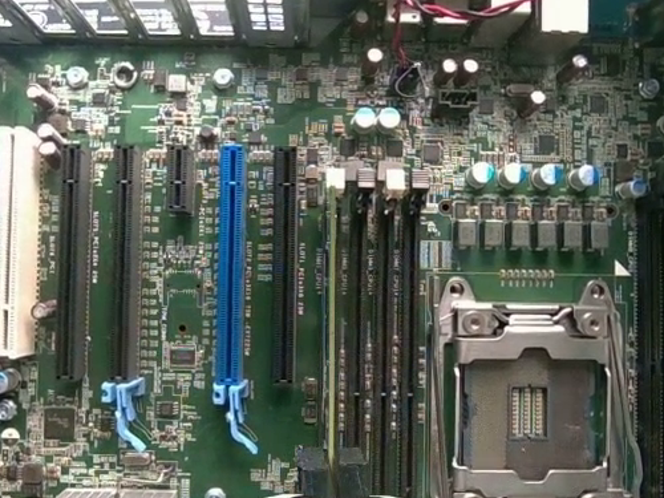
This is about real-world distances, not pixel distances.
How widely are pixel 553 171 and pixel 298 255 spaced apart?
0.10 m

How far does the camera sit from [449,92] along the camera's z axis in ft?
0.67

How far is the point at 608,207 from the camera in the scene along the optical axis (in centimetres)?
21.5

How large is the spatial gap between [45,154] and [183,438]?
0.12 meters

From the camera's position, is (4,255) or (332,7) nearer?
(4,255)

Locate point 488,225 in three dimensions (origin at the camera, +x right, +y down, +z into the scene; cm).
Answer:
(6.0, -0.9, 20.6)

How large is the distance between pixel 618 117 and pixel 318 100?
0.12 meters

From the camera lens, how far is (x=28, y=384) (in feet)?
0.64

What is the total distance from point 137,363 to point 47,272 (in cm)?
5.1

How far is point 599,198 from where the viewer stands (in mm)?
215

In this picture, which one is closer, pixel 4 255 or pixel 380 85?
pixel 4 255

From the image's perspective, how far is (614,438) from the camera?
0.21m

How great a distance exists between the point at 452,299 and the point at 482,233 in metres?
0.03

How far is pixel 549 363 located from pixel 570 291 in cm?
3.0

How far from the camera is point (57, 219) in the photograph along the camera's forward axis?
0.661 feet

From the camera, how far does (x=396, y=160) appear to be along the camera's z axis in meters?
0.21

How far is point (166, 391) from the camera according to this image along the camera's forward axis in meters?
0.20

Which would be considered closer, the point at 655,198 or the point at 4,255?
the point at 4,255

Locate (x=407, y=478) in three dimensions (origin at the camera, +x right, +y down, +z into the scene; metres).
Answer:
(0.029, 0.089, 0.200)

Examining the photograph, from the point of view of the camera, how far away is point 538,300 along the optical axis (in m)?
0.21

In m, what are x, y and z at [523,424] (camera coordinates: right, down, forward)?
(0.075, 0.068, 0.204)
